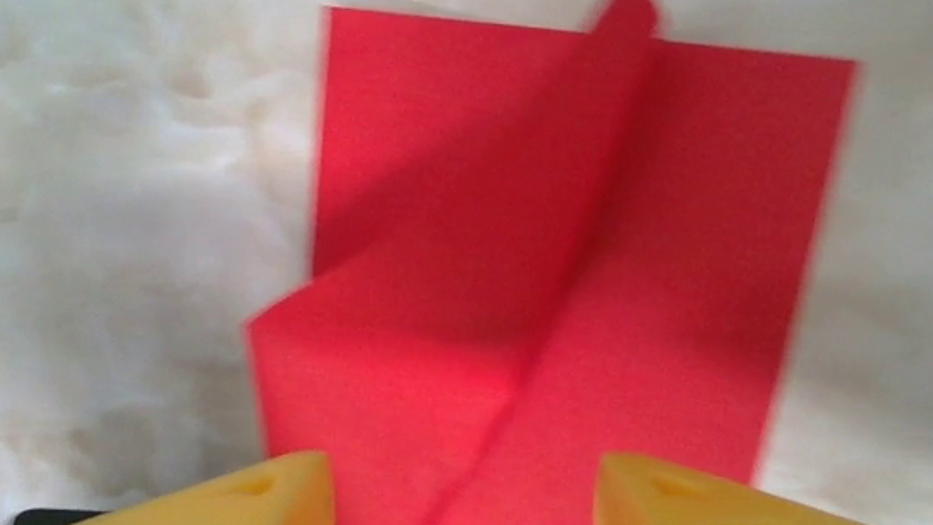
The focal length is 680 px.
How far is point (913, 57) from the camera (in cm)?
9.3
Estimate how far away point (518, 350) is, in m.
0.122
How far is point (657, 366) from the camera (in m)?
0.115
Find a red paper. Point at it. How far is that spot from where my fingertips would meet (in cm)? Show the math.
Where the fingertips would meet: pixel (466, 483), depth ≈ 9.3 cm
Red paper: pixel (566, 220), depth ≈ 11.4 cm
Forward = object depth - fingertip depth = 11.4 - 9.3 = 2.1 cm
Right of the fingertips ≈ 1.7 cm
Down from the fingertips ≈ -3.7 cm
Total distance = √(forward² + right² + down²) = √(2.1² + 1.7² + (-3.7)²) = 4.6 cm
